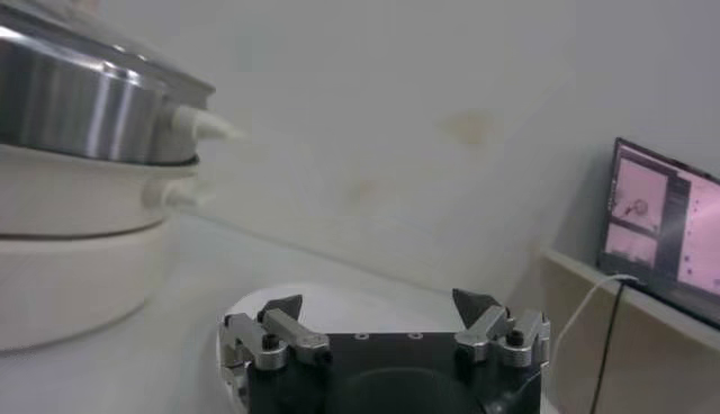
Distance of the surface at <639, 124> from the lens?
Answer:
Approximately 0.748 metres
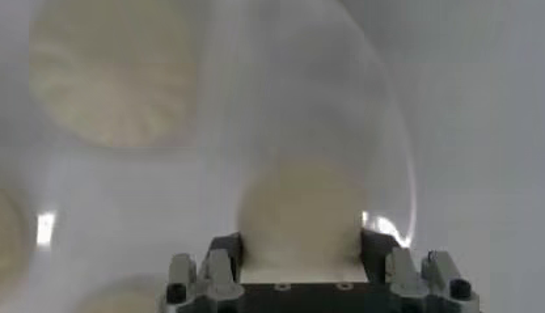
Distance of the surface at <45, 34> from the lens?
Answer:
Approximately 0.209 metres
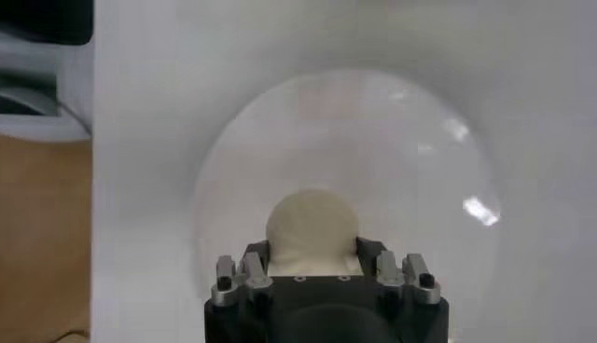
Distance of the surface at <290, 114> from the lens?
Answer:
Approximately 0.286 metres
